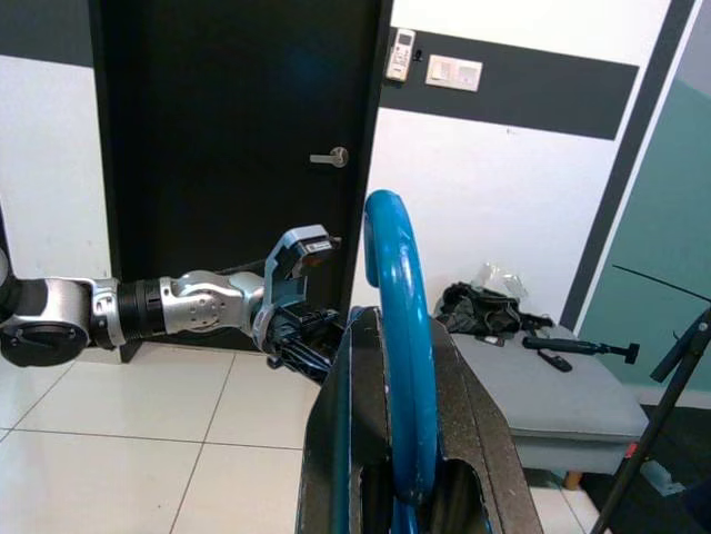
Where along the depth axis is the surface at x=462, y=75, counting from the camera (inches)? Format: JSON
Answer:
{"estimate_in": 47.7}
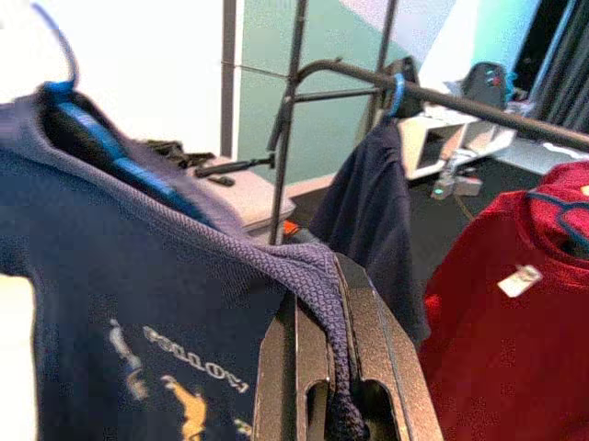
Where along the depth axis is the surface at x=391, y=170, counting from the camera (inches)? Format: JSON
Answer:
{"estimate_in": 19.0}
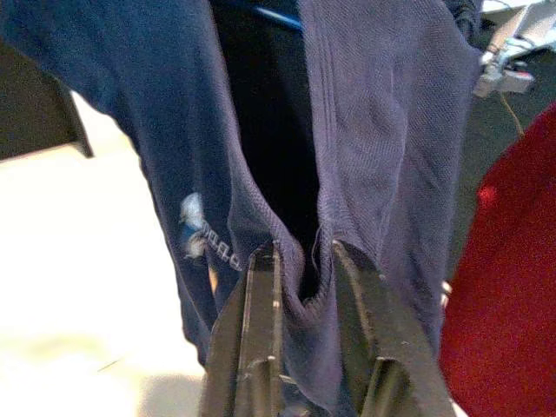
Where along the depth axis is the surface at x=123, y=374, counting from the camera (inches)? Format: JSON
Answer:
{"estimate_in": 33.1}
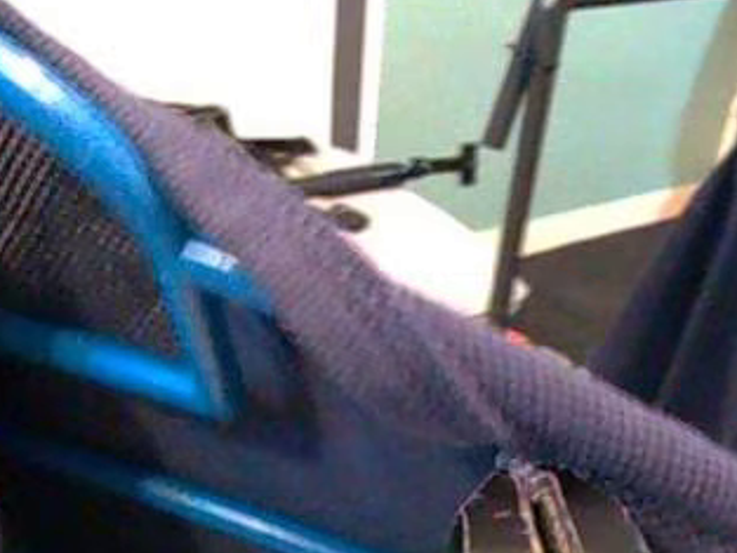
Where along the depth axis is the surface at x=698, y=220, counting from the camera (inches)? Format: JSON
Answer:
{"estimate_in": 24.8}
